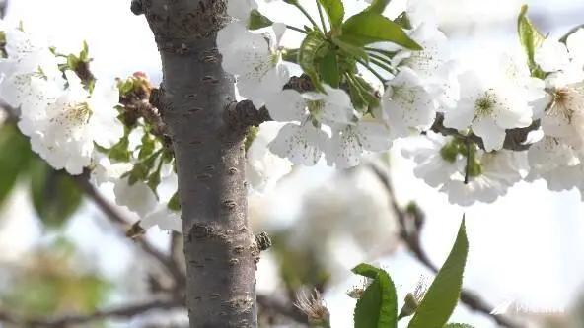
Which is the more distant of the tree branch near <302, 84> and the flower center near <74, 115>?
The flower center.

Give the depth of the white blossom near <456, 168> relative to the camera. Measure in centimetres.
Roughly 62.4 cm.

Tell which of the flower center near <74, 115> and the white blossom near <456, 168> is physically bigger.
The white blossom.

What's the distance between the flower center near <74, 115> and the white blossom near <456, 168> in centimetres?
Roughly 16.3 cm.

